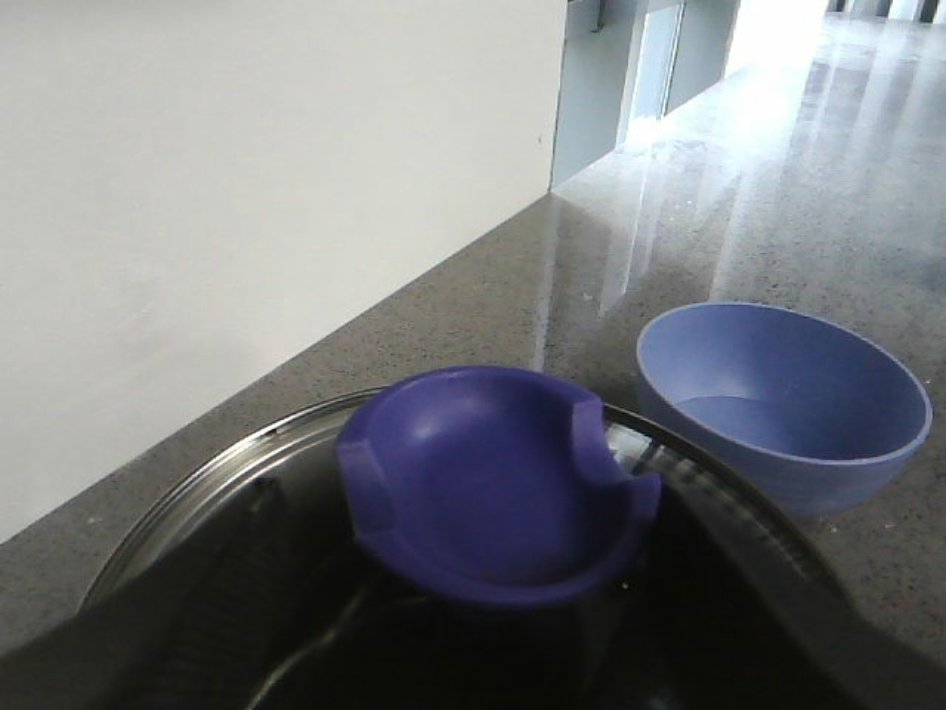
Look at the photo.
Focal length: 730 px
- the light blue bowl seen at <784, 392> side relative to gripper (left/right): right
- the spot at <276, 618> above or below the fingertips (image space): below
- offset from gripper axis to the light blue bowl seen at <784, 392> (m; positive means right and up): 0.20, -0.12
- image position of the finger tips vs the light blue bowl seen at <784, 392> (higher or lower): lower
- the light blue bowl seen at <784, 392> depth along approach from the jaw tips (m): 0.31
